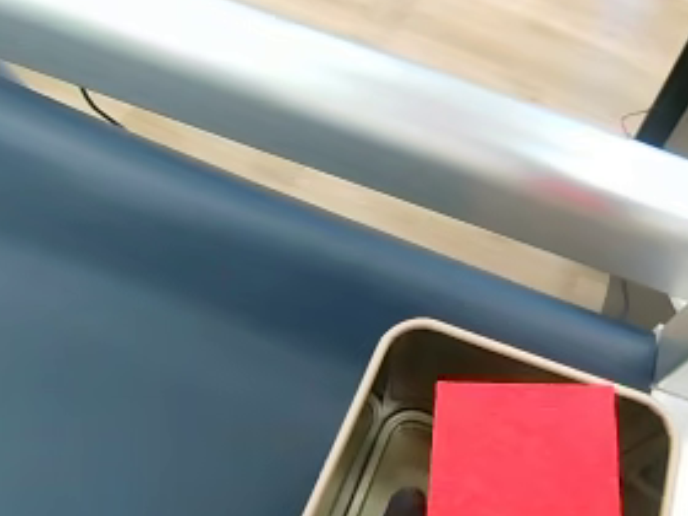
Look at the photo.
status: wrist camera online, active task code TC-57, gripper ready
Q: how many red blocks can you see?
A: there's one red block.
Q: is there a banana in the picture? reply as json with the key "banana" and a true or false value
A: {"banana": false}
Q: At what distance from the camera does the white metal rail at <340, 101> appear (centimetres)? Roughly is fine.
A: 18 centimeters from the camera.
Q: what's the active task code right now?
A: the active task code is TC-57.
Q: Guess how far the surface at <67, 192> is from the lens. (Unit: centimetres) Roughly is fine.
A: About 28 centimeters from the camera.
Q: How far apart are the red cube at <527, 475> and the white metal rail at <340, 101> in real space, point to point (centimetres)? Roughly is fine.
A: It comes to 12 centimeters.
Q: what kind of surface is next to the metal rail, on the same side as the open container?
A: it's a smooth dark blue surface, a bit like a conveyor belt or mat.
